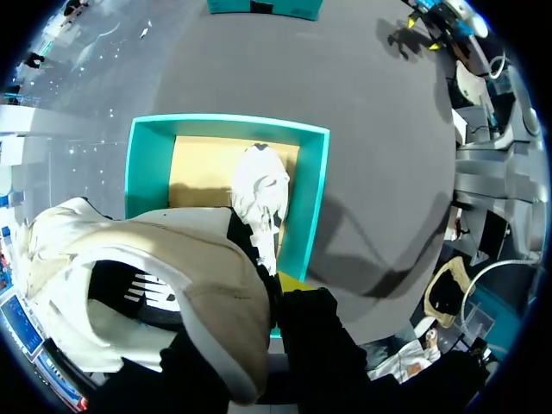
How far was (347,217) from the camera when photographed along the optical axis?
15.64 inches

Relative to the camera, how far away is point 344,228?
0.402 metres

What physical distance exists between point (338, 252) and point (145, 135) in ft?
1.559

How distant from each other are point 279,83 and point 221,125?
19.6cm

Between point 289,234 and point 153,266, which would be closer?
point 153,266

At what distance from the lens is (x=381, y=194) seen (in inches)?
15.45

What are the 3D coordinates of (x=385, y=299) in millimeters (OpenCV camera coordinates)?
(388, 315, 457)

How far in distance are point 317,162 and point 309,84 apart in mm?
232

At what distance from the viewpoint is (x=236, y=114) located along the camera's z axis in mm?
345

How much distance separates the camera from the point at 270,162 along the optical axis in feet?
0.979

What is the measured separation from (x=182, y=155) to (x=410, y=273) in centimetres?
74.7

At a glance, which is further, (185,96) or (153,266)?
(185,96)

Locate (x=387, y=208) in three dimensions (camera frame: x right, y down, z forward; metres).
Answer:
(0.307, 0.007, 0.400)

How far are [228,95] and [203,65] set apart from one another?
0.115 m

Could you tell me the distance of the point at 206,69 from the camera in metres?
0.319

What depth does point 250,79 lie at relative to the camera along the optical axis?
1.087 ft

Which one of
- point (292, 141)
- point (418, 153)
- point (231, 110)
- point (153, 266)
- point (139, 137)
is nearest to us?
point (153, 266)

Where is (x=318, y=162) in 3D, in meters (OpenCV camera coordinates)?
(0.069, -0.060, 0.243)

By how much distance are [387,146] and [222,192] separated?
0.414 metres

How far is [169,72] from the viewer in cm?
31.1

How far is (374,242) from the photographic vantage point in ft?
1.359

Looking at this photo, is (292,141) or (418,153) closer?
(292,141)

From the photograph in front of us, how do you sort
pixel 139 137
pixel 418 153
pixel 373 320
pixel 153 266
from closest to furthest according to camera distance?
pixel 153 266 < pixel 139 137 < pixel 418 153 < pixel 373 320
